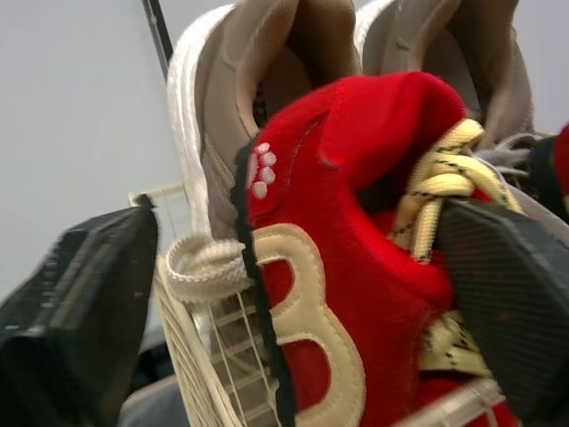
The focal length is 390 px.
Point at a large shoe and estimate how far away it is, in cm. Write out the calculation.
Pixel: (345, 178)
Edge pixels: (345, 78), (421, 407)
Size in pixels = sqrt((421 - 345)^2 + (407 - 78)^2) = 338 px
True size ≈ 8.2 cm
Depth = focal length * true size / size in pixels = 390 * 8.2 / 338 = 9.5 cm
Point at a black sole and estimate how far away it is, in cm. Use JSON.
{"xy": [46, 328], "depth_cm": 5.6}
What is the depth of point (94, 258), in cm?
6.7
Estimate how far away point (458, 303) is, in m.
0.085
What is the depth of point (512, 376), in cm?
7.0
